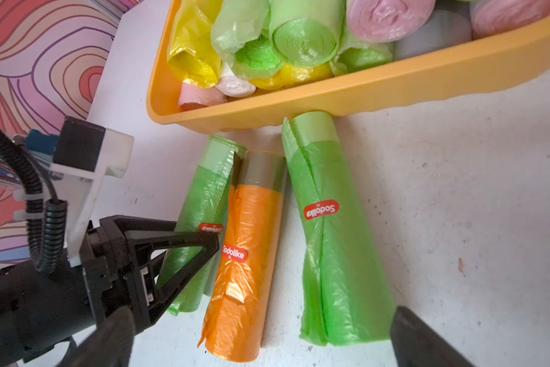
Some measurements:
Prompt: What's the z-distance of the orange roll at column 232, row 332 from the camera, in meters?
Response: Approx. 0.206 m.

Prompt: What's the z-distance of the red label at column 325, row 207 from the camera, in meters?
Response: Approx. 0.184 m.

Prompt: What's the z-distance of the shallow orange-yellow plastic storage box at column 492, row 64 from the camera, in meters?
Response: Approx. 0.134 m.

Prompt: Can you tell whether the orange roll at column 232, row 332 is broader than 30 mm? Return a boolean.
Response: True

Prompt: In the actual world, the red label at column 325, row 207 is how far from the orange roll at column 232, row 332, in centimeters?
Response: Approx. 11.3 cm.

